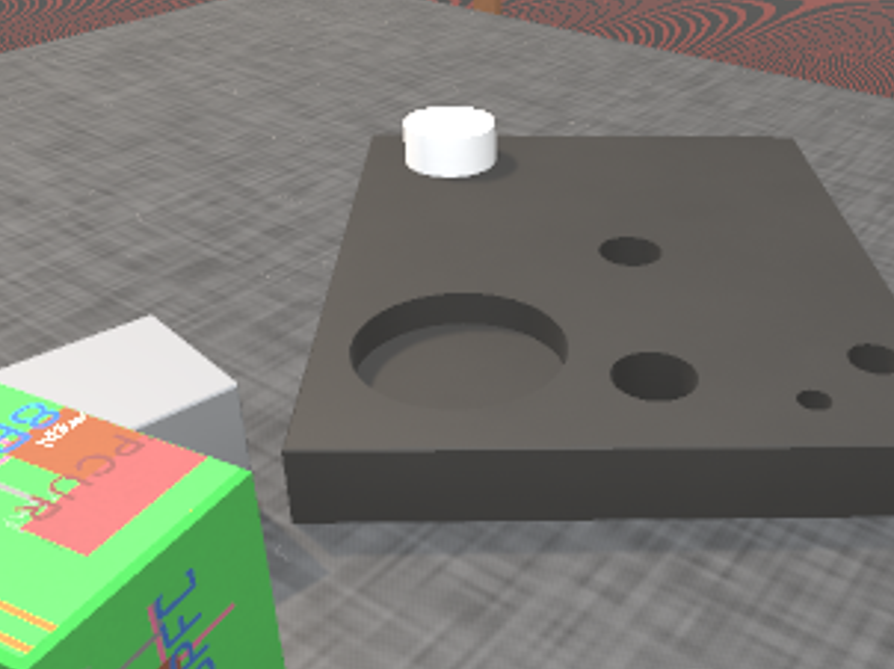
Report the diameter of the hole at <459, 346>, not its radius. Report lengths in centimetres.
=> 5.3
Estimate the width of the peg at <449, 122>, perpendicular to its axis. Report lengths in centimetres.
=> 3.0
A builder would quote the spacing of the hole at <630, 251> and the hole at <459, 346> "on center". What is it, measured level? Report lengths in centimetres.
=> 6.9
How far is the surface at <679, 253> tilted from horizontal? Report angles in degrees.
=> 0
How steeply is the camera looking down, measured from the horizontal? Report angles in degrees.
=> 32
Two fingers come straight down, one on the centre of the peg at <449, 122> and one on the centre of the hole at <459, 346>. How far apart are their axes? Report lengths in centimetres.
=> 12.0
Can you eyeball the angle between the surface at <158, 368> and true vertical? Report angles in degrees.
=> 90
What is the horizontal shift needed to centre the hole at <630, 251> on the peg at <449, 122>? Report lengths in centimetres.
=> 8.7
